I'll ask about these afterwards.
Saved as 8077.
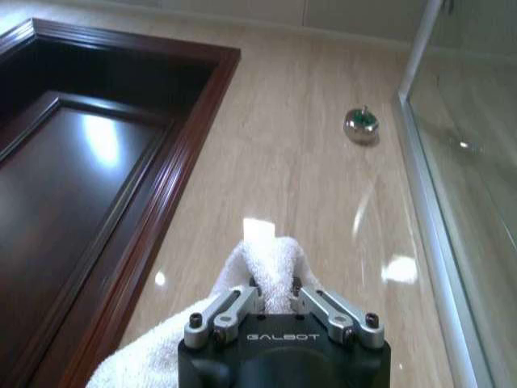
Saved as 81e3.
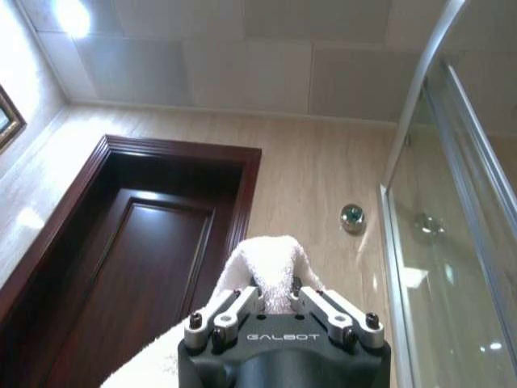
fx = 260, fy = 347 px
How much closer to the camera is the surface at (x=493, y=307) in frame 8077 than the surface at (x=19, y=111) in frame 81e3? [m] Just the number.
0.927
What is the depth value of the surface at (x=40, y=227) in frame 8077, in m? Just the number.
0.630
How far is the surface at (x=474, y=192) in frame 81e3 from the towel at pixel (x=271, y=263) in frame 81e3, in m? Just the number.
0.523
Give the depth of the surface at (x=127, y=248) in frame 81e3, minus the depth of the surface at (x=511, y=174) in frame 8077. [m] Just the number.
0.735
